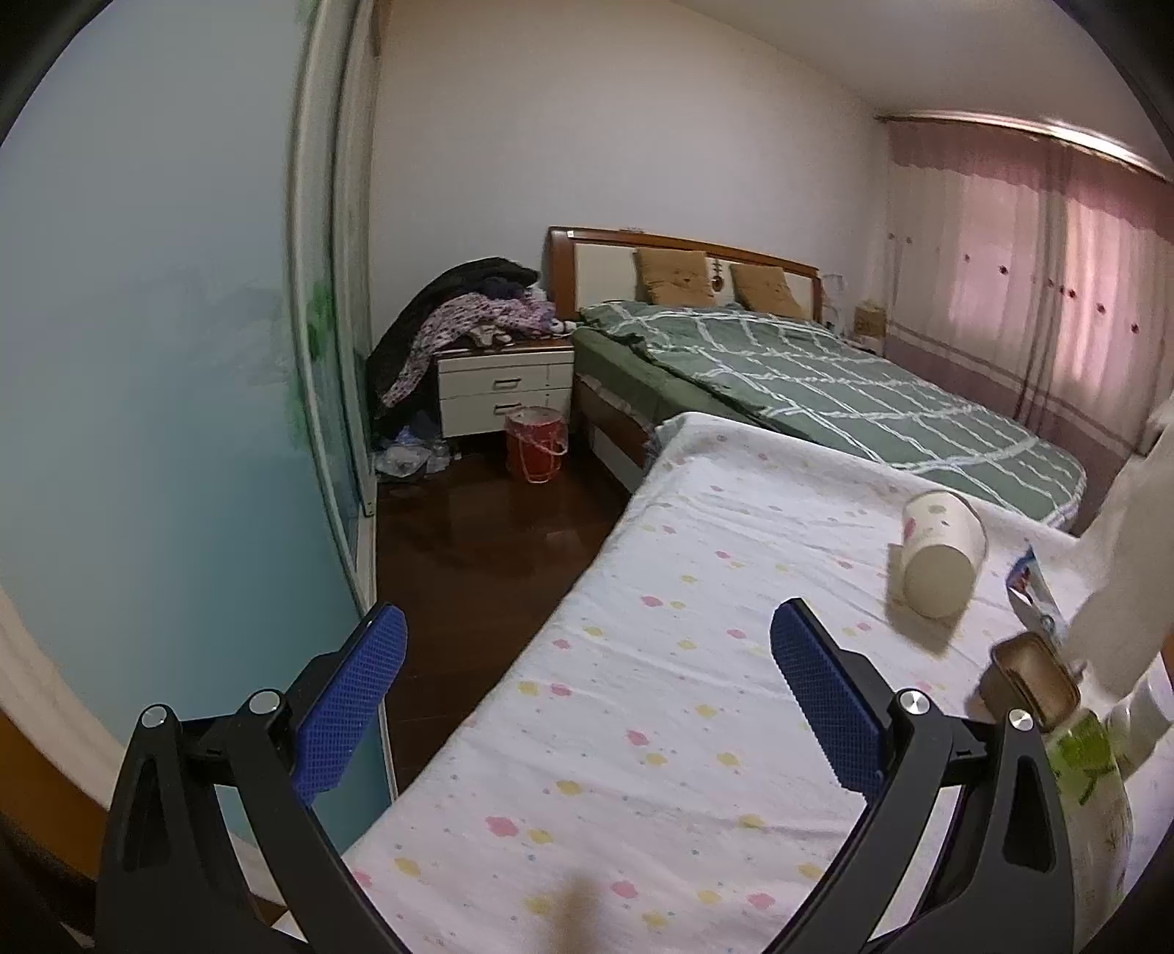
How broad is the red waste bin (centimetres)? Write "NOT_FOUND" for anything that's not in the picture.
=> 25
